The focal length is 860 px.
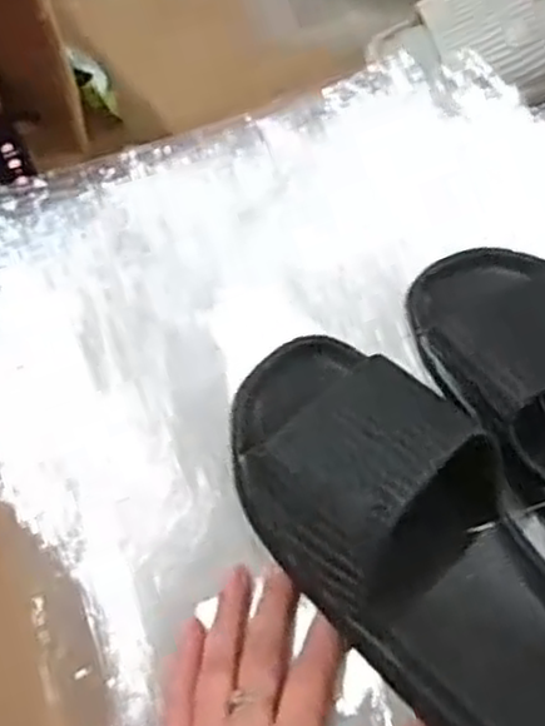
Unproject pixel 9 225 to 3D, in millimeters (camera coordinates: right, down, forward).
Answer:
(-153, -83, 536)

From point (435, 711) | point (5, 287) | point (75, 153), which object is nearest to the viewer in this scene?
point (435, 711)

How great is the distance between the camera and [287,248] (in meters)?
0.552

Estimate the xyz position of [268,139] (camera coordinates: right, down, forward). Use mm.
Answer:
(-2, -153, 580)

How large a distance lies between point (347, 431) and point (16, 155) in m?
0.340

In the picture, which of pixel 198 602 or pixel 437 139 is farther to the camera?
pixel 437 139

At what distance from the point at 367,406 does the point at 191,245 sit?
17.4 cm

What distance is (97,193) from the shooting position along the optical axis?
1.803 ft

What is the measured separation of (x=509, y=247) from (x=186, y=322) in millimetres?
205

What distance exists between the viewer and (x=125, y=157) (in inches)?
22.33

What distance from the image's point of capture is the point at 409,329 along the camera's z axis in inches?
20.35

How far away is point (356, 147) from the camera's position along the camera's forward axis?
576mm

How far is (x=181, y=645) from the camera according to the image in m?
0.459

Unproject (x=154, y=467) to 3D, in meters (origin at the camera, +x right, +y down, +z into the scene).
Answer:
(-0.062, 0.056, 0.497)

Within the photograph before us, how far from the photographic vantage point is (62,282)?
0.526m

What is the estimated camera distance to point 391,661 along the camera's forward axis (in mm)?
409

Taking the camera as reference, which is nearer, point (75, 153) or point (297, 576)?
point (297, 576)

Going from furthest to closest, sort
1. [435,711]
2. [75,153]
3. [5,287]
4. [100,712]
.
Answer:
[75,153] → [5,287] → [100,712] → [435,711]

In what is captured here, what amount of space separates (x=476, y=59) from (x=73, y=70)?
288 mm

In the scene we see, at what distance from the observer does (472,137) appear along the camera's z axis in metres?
0.563

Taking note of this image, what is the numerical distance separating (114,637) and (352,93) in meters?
0.372

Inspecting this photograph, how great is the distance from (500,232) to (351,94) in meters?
0.150
